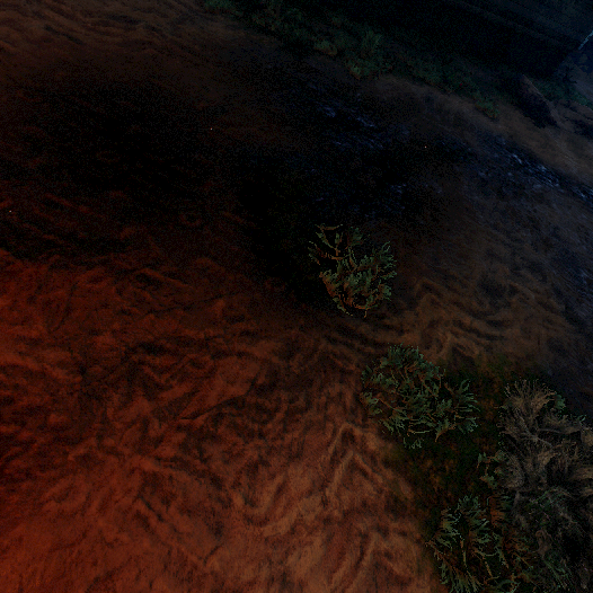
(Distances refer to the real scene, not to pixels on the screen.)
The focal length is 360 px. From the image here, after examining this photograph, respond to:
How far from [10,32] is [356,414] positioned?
525 centimetres

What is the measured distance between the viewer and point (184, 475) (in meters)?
2.22

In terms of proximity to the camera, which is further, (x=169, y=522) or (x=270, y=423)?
(x=270, y=423)

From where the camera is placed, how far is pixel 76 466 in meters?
2.11

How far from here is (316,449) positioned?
2569 millimetres

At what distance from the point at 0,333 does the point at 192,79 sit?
3777 millimetres

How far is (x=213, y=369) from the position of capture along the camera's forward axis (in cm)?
266

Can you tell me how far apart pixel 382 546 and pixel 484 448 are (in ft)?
4.05

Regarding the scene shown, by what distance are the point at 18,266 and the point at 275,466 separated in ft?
7.34

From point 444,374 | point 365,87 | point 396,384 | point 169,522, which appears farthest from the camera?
point 365,87

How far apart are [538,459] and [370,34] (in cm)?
749

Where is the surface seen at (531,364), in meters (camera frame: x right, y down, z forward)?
(2.47, 0.71, 3.65)

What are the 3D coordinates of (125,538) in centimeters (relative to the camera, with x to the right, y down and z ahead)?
(-90, 128, 200)

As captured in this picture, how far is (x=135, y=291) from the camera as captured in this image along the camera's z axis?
2780 mm

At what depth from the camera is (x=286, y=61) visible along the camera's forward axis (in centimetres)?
583

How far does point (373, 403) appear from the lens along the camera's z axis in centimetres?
280

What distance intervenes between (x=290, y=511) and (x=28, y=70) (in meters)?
4.71

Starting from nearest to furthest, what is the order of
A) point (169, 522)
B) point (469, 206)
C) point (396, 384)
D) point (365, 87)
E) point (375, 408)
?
point (169, 522), point (375, 408), point (396, 384), point (469, 206), point (365, 87)

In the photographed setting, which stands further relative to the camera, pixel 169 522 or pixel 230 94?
pixel 230 94

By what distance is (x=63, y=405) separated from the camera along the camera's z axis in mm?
2249

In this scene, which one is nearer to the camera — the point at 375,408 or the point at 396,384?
the point at 375,408

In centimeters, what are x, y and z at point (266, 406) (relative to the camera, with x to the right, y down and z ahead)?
(-21, 78, 262)

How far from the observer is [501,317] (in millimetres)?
3950
